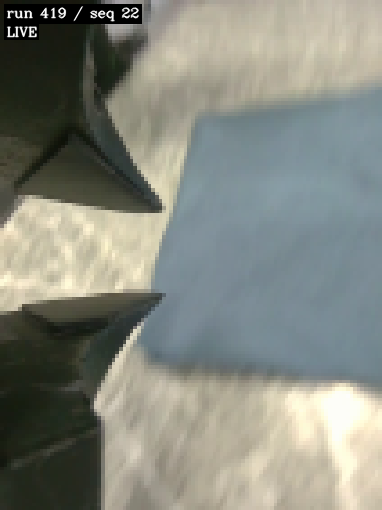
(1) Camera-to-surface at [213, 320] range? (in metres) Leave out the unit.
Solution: 0.208
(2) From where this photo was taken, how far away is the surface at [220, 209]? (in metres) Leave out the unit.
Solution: 0.260
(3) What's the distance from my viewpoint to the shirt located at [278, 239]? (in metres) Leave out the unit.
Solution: 0.229
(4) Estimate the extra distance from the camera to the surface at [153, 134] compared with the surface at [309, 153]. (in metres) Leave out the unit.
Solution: 0.078
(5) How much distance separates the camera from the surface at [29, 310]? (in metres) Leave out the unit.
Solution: 0.088
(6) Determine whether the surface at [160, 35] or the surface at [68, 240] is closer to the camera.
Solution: surface at [68, 240]
